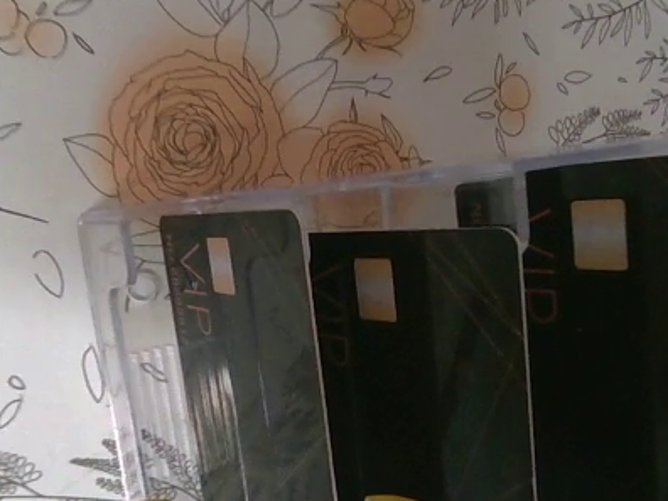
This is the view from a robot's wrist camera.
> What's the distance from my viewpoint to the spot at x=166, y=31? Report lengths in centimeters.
around 14.6 centimetres
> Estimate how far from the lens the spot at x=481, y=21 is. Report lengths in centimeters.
around 18.1 centimetres
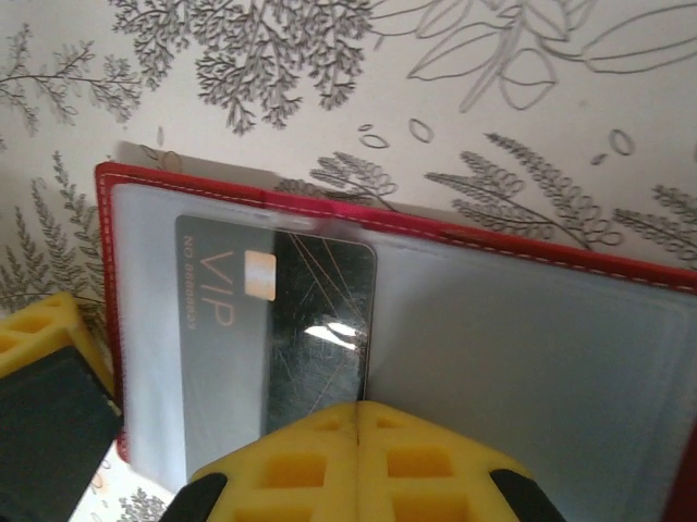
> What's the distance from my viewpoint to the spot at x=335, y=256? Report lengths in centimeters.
around 9.3 centimetres
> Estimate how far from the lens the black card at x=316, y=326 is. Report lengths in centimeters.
around 9.9 centimetres
